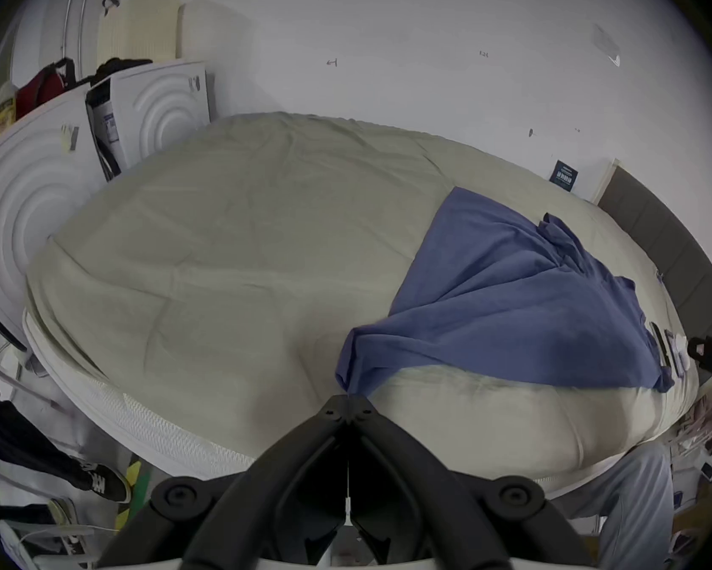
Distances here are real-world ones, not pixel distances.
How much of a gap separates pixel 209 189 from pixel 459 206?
432 mm

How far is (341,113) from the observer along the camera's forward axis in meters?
0.944

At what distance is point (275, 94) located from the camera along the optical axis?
89.2cm

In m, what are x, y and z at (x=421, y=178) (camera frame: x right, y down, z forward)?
(0.134, -0.218, 0.453)

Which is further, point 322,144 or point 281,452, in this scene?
point 322,144

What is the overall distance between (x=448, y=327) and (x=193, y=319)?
240mm

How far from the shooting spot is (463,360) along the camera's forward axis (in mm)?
191

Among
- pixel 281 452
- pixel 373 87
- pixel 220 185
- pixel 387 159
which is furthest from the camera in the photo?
pixel 373 87

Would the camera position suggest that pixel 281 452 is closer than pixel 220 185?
Yes

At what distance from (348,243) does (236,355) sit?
0.176 m

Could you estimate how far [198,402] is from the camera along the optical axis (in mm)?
146

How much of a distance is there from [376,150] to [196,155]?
45.7 centimetres

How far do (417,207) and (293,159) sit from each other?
27.5cm

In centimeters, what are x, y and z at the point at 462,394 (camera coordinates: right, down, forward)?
(9.0, 9.0, 17.5)

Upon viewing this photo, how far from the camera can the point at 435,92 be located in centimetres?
81.6

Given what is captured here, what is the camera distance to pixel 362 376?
7.02 inches

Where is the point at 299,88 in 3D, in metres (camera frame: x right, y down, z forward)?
(-0.255, -0.924, 0.870)

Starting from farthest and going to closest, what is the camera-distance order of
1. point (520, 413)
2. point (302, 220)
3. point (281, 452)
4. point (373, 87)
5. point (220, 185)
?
point (373, 87), point (220, 185), point (302, 220), point (520, 413), point (281, 452)

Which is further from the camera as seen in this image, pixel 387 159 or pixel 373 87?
pixel 373 87

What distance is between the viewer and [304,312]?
0.698 feet

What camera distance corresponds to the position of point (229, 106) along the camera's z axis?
93.1cm

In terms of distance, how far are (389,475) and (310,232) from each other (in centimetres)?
27.2

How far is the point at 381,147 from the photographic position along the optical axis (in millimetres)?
573
